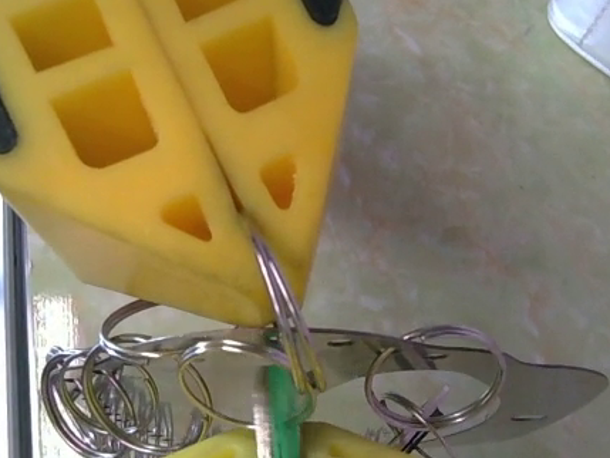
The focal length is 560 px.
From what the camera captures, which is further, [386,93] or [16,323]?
[386,93]

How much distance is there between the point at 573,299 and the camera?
1.025ft

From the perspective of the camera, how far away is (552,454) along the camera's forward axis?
0.898 ft

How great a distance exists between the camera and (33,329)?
0.288 metres

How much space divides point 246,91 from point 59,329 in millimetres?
255

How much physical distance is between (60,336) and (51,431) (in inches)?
1.91

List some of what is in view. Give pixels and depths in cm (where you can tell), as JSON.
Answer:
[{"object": "flat metal tag", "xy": [525, 393]}, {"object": "green-headed key", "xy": [280, 425], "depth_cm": 7.9}]

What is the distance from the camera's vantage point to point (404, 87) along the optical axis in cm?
37.7

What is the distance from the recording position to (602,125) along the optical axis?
370mm

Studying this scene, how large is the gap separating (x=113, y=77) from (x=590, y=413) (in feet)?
0.972

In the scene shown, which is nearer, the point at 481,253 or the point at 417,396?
the point at 417,396

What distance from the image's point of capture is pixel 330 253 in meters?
0.318

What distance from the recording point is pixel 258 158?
0.224 ft

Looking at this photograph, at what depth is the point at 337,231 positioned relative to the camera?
32.5cm

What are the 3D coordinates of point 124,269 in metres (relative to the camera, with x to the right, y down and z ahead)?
(-0.024, 0.005, 0.071)

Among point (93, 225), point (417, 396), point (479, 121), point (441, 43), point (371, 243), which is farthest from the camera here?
point (441, 43)

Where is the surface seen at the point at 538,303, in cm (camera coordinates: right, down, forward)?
(12.8, 4.1, 31.0)

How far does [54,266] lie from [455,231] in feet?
0.758
